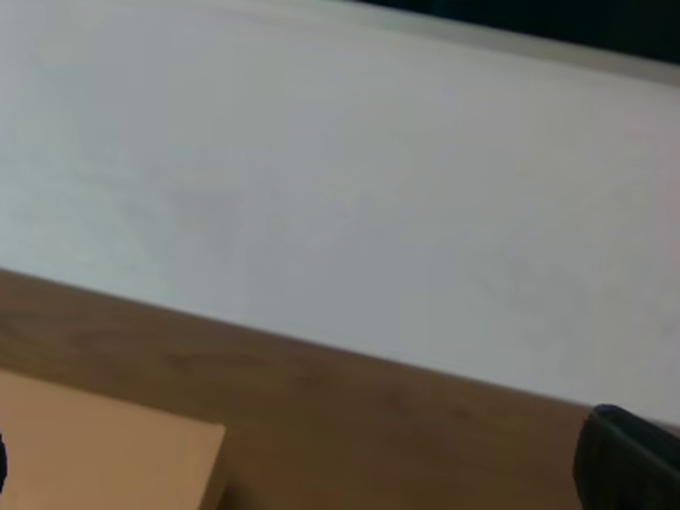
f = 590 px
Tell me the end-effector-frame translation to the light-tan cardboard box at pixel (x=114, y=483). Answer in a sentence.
The fingertips need to go 0.090 m left, 0.182 m down and 0.159 m forward.
